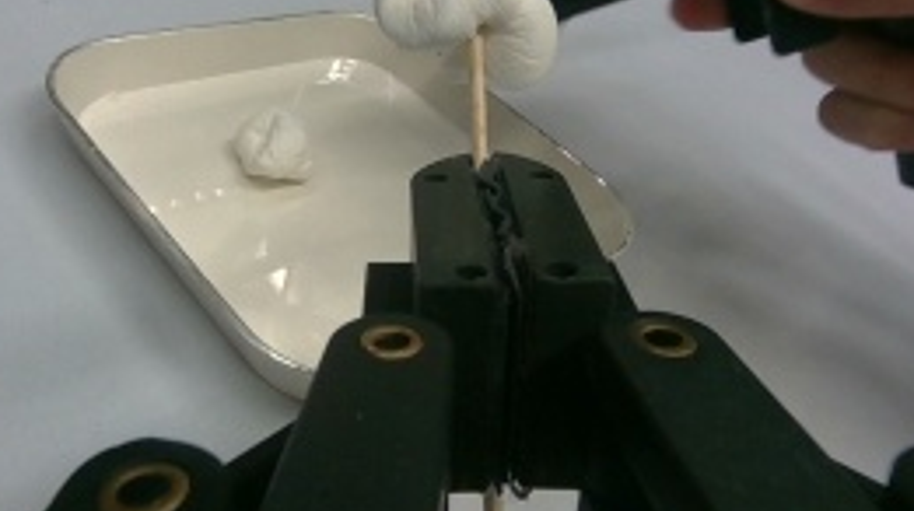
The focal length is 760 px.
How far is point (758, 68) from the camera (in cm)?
46.9
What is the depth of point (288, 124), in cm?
24.2
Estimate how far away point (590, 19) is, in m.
0.444
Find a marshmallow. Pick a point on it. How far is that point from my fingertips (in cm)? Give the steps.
Where the fingertips would meet: at (474, 247), depth ≈ 11.4 cm
Marshmallow: at (271, 145), depth ≈ 23.5 cm
Forward = object depth - fingertip depth = 23.5 - 11.4 = 12.1 cm
Right of the fingertips ≈ -5.2 cm
Down from the fingertips ≈ -2.4 cm
Total distance = √(forward² + right² + down²) = √(12.1² + (-5.2)² + (-2.4)²) = 13.4 cm
